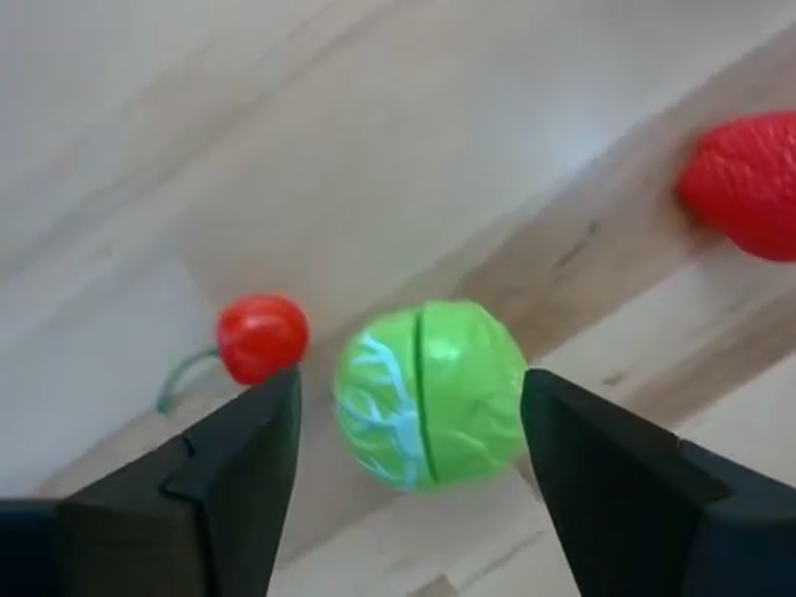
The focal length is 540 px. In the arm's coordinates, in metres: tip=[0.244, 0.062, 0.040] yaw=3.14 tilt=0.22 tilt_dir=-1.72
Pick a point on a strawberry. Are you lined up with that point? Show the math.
Strawberry: at (785, 179)
Spot straight below the gripper: (413, 371)
Error right in the picture: about 0.091 m
Error up in the picture: about 0.045 m
Picture right, in the arm's axes = (cos(yaw), sin(yaw)) = (cos(3.14), sin(3.14)) = (-1.000, 0.002)
Picture up, in the arm's axes = (-sin(yaw), cos(yaw)) = (-0.002, -1.000)
Move = error right * picture right + error up * picture up = 0.091 * (-1.000, 0.002) + 0.045 * (-0.002, -1.000) = (-0.091, -0.045) m
Target = tip + move = (0.244, 0.062) + (-0.091, -0.045) = (0.153, 0.017) m
Length of the move = sqrt((-0.091)^2 + (-0.045)^2) = 0.102 m
Lined up (within 0.02 m)? 0.102 >= 0.02, so no
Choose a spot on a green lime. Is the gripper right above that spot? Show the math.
Green lime: at (430, 395)
Spot straight below the gripper: (413, 371)
Error right in the picture: about 0.004 m
Error up in the picture: about -0.006 m
Picture right, in the arm's axes = (cos(yaw), sin(yaw)) = (cos(3.14), sin(3.14)) = (-1.000, 0.002)
Picture up, in the arm's axes = (-sin(yaw), cos(yaw)) = (-0.002, -1.000)
Move = error right * picture right + error up * picture up = 0.004 * (-1.000, 0.002) + (-0.006) * (-0.002, -1.000) = (-0.004, 0.006) m
Target = tip + move = (0.244, 0.062) + (-0.004, 0.006) = (0.240, 0.068) m
Length of the move = sqrt((-0.004)^2 + 0.006^2) = 0.007 m
Lined up (within 0.02 m)? 0.007 < 0.02, so yes
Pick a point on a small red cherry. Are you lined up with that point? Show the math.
Small red cherry: at (261, 337)
Spot straight below the gripper: (413, 371)
Error right in the picture: about -0.040 m
Error up in the picture: about 0.006 m
Picture right, in the arm's axes = (cos(yaw), sin(yaw)) = (cos(3.14), sin(3.14)) = (-1.000, 0.002)
Picture up, in the arm's axes = (-sin(yaw), cos(yaw)) = (-0.002, -1.000)
Move = error right * picture right + error up * picture up = -0.040 * (-1.000, 0.002) + 0.006 * (-0.002, -1.000) = (0.040, -0.006) m
Target = tip + move = (0.244, 0.062) + (0.040, -0.006) = (0.284, 0.056) m
Length of the move = sqrt(0.040^2 + (-0.006)^2) = 0.040 m
Lined up (within 0.02 m)? 0.040 >= 0.02, so no
